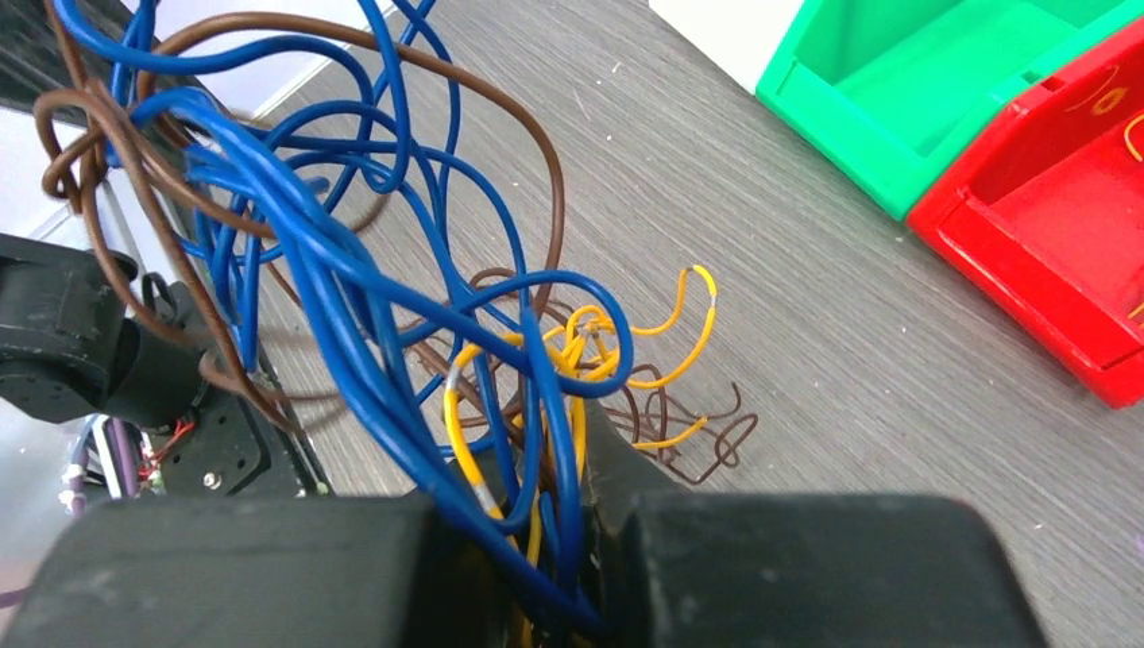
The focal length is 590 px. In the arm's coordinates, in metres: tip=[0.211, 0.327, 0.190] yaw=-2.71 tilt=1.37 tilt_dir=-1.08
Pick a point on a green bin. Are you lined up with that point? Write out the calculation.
Green bin: pixel (895, 73)
Going straight down, the gripper lands at: (656, 521)
Error right in the picture ≈ 0.172 m
Error up in the picture ≈ 0.256 m
Picture right, in the arm's axes = (cos(yaw), sin(yaw)) = (cos(-2.71), sin(-2.71)) = (-0.908, -0.418)
Picture up, in the arm's axes = (-sin(yaw), cos(yaw)) = (0.418, -0.908)
Move = error right * picture right + error up * picture up = 0.172 * (-0.908, -0.418) + 0.256 * (0.418, -0.908) = (-0.049, -0.304) m
New position = tip + move = (0.211, 0.327) + (-0.049, -0.304) = (0.162, 0.023) m
Length of the move = sqrt((-0.049)^2 + (-0.304)^2) = 0.308 m
Lined up (within 0.02 m)? 0.308 >= 0.02, so no
